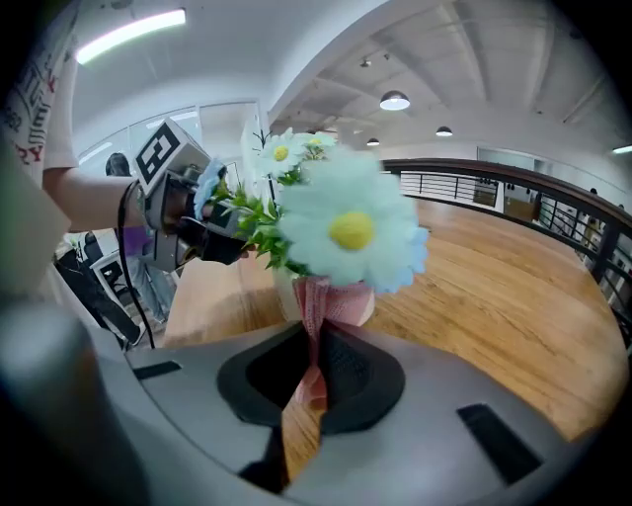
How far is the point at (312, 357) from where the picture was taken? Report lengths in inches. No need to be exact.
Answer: roughly 4 in
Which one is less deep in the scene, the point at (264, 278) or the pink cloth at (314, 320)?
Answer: the pink cloth at (314, 320)
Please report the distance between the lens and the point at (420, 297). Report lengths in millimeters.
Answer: roughly 165 mm
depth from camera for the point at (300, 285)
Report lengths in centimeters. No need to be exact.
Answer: roughly 10 cm
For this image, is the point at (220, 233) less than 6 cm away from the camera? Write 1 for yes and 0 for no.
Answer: 0
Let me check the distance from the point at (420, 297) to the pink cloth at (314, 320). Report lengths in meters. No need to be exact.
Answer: roughly 0.15 m
